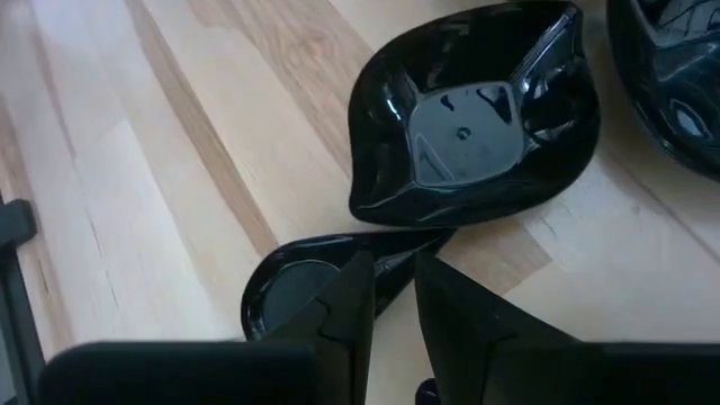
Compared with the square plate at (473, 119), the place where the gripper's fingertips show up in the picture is lower.
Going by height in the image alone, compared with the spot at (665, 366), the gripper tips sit higher.
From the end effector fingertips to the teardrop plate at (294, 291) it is 4.5cm.
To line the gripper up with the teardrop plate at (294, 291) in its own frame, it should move 3.5cm left and 2.2cm down.
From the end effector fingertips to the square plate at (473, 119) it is 6.3cm.
